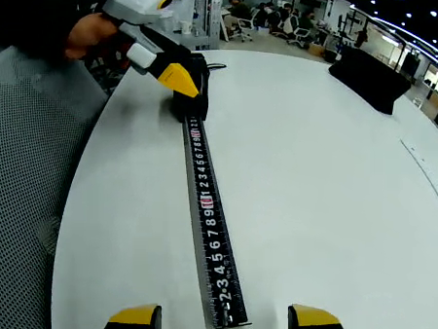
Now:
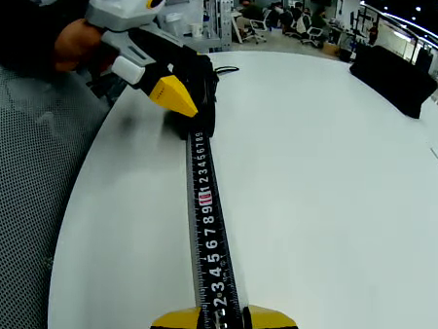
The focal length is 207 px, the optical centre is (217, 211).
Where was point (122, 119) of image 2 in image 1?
[121, 105]
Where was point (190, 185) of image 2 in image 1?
[187, 159]
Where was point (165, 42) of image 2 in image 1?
[165, 38]
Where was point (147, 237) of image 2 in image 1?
[151, 200]
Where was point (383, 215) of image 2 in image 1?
[352, 189]
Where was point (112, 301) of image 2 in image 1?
[118, 255]
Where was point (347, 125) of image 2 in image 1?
[323, 117]
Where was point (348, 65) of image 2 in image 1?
[329, 65]
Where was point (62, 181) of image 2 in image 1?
[65, 159]
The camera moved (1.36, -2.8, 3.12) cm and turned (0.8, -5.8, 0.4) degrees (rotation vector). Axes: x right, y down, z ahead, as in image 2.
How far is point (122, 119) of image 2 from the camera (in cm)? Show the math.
Match in image 1: (121, 105)
Lens distortion: too large to triangulate
Depth ≈ 26.7 cm
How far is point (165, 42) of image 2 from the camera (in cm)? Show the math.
Match in image 1: (165, 38)
Lens distortion: too large to triangulate
Depth ≈ 18.1 cm
